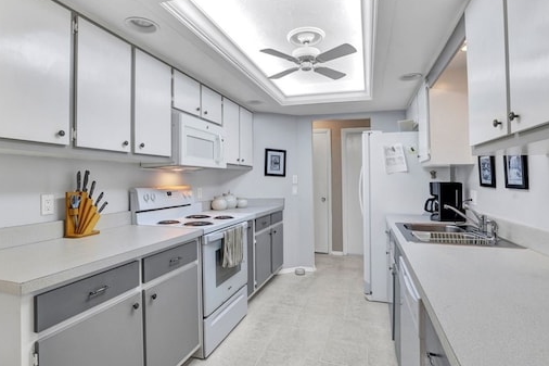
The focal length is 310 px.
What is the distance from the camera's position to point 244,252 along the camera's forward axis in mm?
2892

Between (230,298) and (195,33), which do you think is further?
(230,298)

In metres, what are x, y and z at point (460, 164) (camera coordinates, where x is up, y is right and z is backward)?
(0.14, 1.40, -2.39)

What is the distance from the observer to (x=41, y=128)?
4.63ft

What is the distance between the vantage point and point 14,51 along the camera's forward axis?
130cm

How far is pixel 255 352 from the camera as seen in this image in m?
2.22

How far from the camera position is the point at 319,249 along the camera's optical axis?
5.14 metres

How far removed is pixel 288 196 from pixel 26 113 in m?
3.21

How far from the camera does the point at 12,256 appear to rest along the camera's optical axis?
134 cm

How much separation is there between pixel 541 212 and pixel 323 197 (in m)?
3.67

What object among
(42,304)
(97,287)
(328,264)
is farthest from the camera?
(328,264)

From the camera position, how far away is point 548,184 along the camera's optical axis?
4.51ft

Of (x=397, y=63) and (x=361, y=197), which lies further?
(x=361, y=197)

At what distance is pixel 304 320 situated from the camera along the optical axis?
2.73 m

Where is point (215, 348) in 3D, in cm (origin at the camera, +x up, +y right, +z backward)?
(-120, -43, -225)

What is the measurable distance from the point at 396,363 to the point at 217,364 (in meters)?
1.19

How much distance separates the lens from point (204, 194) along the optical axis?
3.49m

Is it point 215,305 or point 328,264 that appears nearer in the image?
point 215,305

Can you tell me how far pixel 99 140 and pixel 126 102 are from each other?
34 cm

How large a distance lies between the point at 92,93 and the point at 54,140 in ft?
1.17

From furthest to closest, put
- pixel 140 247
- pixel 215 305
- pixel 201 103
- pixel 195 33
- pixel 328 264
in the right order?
pixel 328 264, pixel 201 103, pixel 215 305, pixel 195 33, pixel 140 247

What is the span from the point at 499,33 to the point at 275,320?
249 cm

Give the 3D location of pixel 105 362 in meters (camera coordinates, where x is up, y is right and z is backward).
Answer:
(-0.78, -0.74, -1.34)
